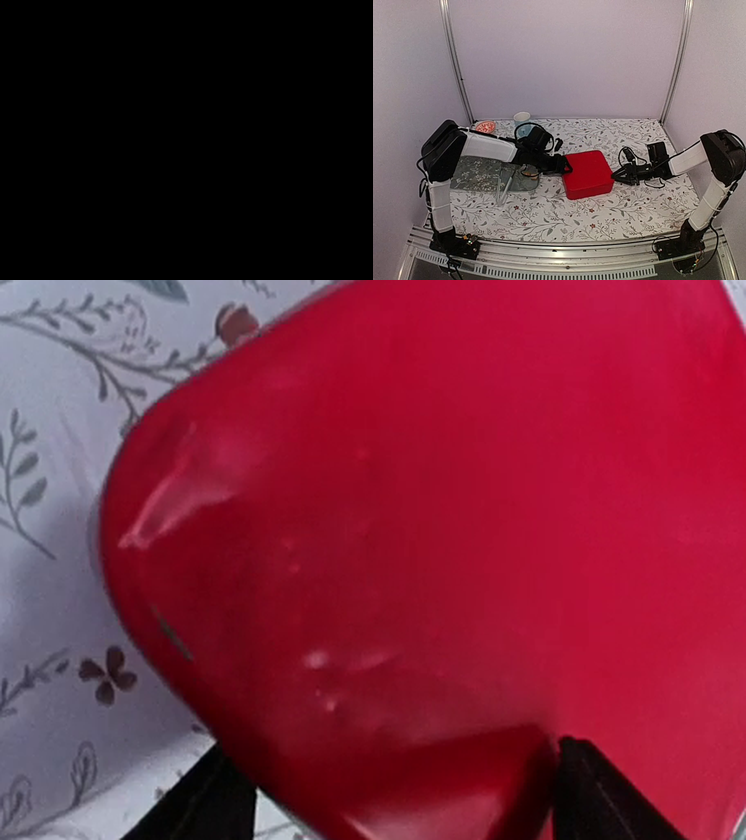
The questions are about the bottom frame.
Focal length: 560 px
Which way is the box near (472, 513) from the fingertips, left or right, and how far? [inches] right: 0.4
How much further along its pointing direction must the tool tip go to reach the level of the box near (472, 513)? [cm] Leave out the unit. 1.5
